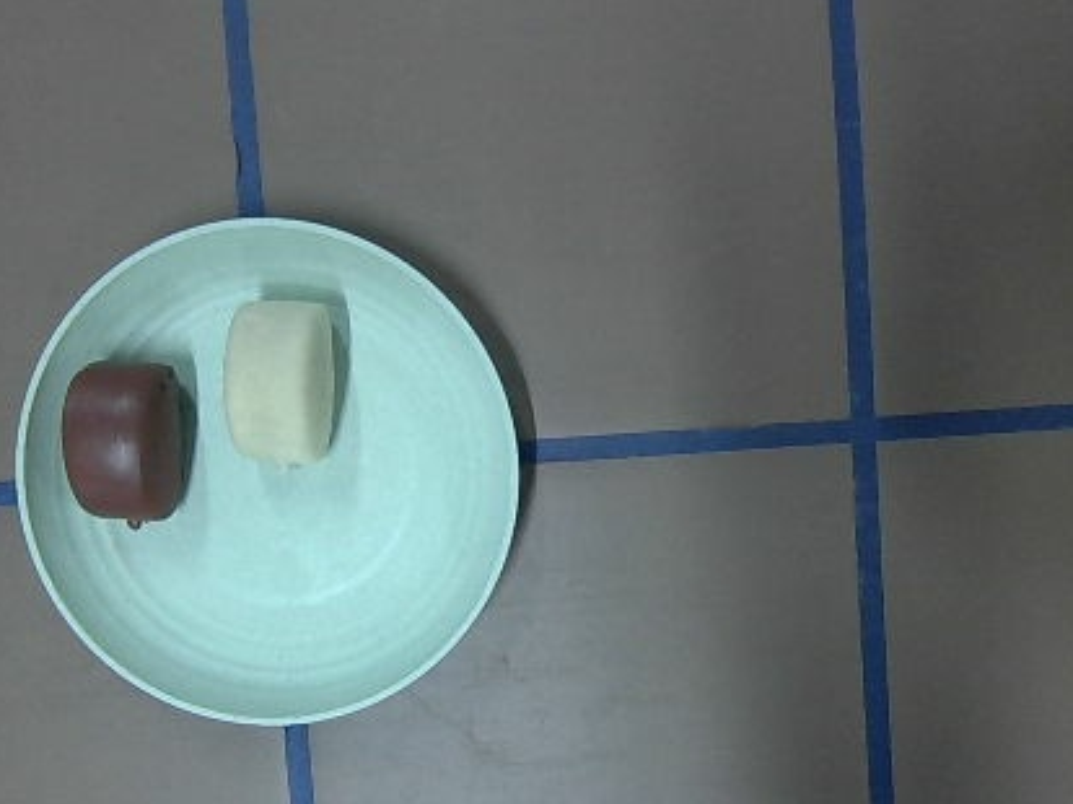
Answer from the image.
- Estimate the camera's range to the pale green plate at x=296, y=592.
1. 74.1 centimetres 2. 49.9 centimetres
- 2
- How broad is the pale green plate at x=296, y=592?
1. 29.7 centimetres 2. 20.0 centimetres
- 2
